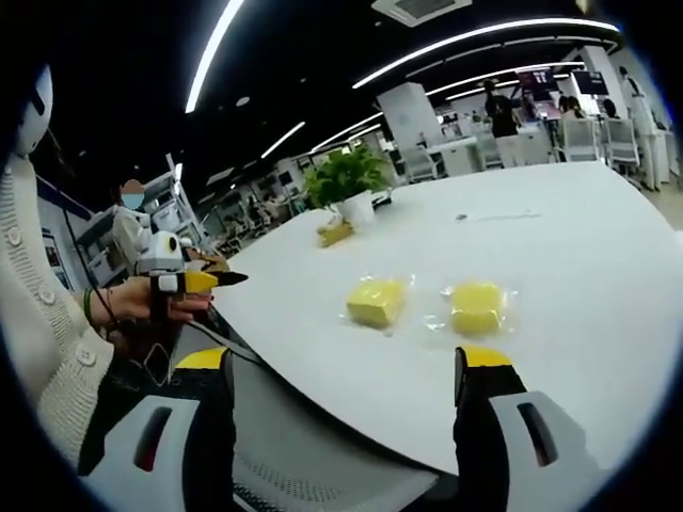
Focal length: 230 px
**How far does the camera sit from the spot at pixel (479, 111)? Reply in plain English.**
The spot at pixel (479, 111) lies at roughly 4.2 m from the camera.

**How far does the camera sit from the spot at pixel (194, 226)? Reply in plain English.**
The spot at pixel (194, 226) lies at roughly 1.9 m from the camera.

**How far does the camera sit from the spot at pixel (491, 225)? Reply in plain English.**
The spot at pixel (491, 225) lies at roughly 0.5 m from the camera.

